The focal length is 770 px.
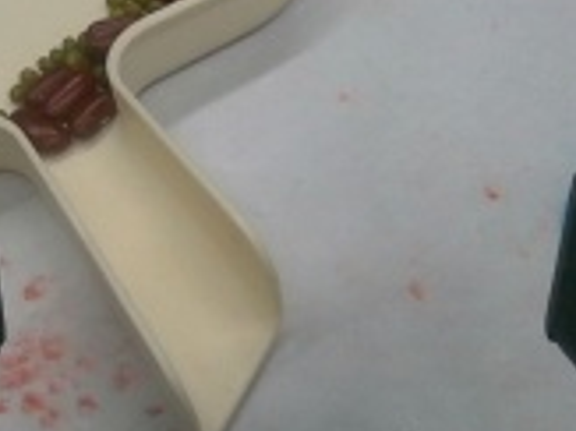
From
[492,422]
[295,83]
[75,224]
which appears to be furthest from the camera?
[295,83]

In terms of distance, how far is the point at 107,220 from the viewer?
0.165 metres

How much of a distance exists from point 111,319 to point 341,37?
0.093 metres

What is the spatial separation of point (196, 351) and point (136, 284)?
2.0 centimetres

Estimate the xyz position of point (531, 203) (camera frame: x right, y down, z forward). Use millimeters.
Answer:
(51, -2, 165)

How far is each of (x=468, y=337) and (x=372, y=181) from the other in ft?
0.134

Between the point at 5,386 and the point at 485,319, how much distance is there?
0.094 m

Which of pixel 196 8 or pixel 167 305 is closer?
pixel 167 305

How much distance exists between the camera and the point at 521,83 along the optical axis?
0.185m

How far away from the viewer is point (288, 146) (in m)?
0.176

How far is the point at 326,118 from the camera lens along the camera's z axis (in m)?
0.181

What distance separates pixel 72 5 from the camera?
20.7 cm

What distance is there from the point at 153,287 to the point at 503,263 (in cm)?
7.1

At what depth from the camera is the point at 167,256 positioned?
0.160 m

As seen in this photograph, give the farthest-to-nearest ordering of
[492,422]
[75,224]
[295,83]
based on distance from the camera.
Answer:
[295,83] > [75,224] > [492,422]

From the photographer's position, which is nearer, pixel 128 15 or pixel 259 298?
pixel 259 298

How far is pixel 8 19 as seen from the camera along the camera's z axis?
0.205m

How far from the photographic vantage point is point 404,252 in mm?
159

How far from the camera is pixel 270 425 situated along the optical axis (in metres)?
0.138

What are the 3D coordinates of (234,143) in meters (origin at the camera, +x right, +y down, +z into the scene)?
(-0.012, -0.016, 0.177)

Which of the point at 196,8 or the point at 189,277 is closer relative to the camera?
the point at 189,277

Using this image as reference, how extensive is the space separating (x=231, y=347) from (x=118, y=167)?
2.10 inches

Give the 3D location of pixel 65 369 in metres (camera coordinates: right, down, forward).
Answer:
(-0.043, 0.030, 0.145)
